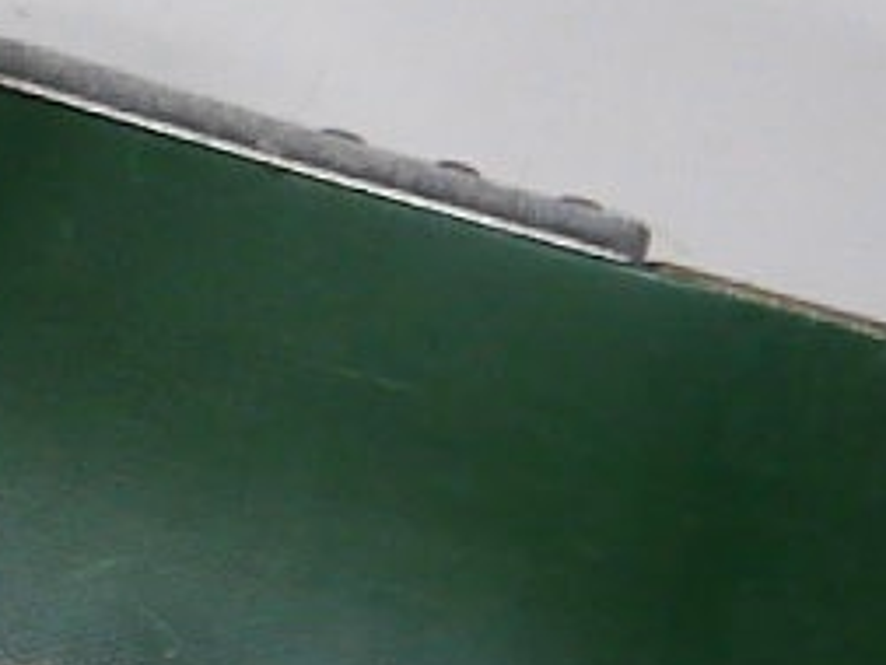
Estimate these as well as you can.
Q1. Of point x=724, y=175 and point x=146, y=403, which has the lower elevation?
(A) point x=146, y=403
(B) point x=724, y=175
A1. B

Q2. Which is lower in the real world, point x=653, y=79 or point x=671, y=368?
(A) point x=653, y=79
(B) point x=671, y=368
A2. A

